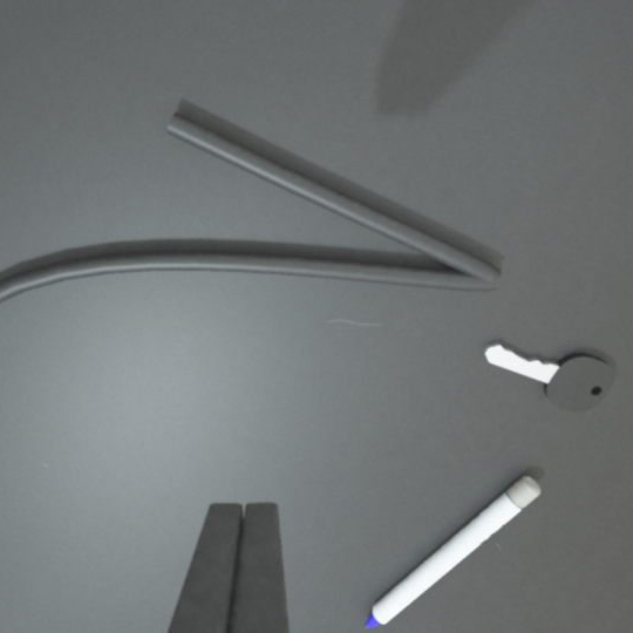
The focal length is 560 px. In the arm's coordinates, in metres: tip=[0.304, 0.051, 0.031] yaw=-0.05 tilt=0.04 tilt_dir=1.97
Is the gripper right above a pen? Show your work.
Pen: pixel (455, 550)
Spot straight below the gripper: (268, 317)
Offset right in the picture ≈ 0.074 m
Offset up in the picture ≈ -0.104 m
Picture right, in the arm's axes = (cos(yaw), sin(yaw)) = (cos(-0.05), sin(-0.05)) = (0.999, -0.050)
Picture up, in the arm's axes = (-sin(yaw), cos(yaw)) = (0.050, 0.999)
Move = offset right × picture right + offset up × picture up = 0.074 × (0.999, -0.050) + (-0.104) × (0.050, 0.999) = (0.069, -0.108) m
Target = tip + move = (0.304, 0.051) + (0.069, -0.108) = (0.373, -0.057) m
Length of the move = √(0.069² + (-0.108)²) = 0.128 m
Lined up (within 0.02 m)? 0.128 ≥ 0.02, so no
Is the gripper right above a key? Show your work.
Key: pixel (562, 376)
Spot straight below the gripper: (268, 317)
Offset right in the picture ≈ 0.104 m
Offset up in the picture ≈ -0.023 m
Picture right, in the arm's axes = (cos(yaw), sin(yaw)) = (cos(-0.05), sin(-0.05)) = (0.999, -0.050)
Picture up, in the arm's axes = (-sin(yaw), cos(yaw)) = (0.050, 0.999)
Move = offset right × picture right + offset up × picture up = 0.104 × (0.999, -0.050) + (-0.023) × (0.050, 0.999) = (0.103, -0.028) m
Target = tip + move = (0.304, 0.051) + (0.103, -0.028) = (0.407, 0.023) m
Length of the move = √(0.103² + (-0.028)²) = 0.107 m
Lined up (within 0.02 m)? 0.107 ≥ 0.02, so no
